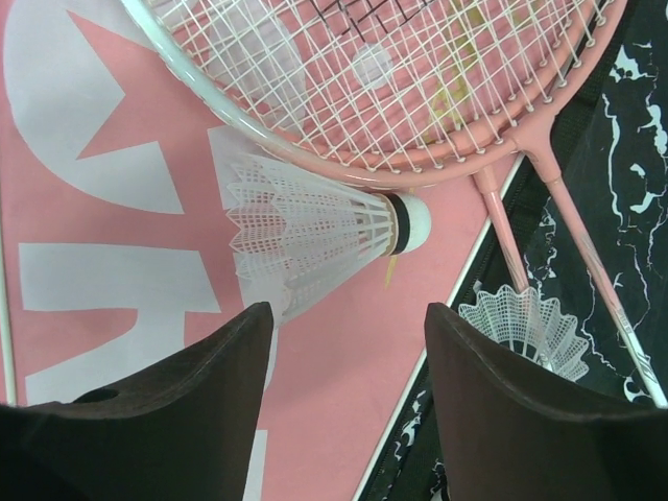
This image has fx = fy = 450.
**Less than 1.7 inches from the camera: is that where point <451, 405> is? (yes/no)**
No

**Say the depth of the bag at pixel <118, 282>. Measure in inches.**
7.3 inches

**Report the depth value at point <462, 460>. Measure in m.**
0.098 metres

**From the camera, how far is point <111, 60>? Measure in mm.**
165 millimetres

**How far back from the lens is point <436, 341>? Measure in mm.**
130 millimetres

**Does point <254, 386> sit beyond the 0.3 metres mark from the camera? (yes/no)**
No

